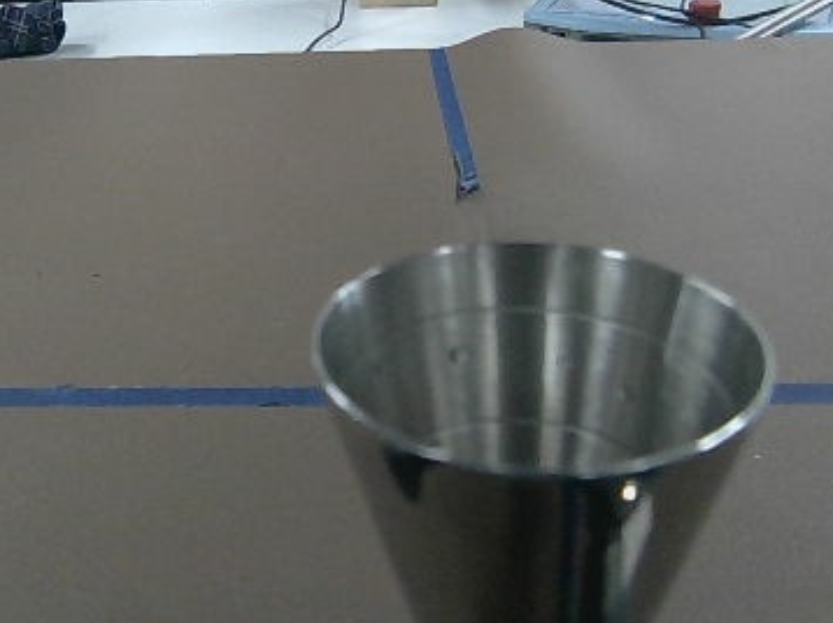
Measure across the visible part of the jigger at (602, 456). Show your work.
Physical size ≈ 4.2 cm
Edge pixels: (385, 541), (768, 392)
Apparent size = √((768 - 385)² + (541 - 392)²) = 411 px
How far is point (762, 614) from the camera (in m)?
0.233
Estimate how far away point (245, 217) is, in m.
0.449
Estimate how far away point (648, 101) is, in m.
0.568
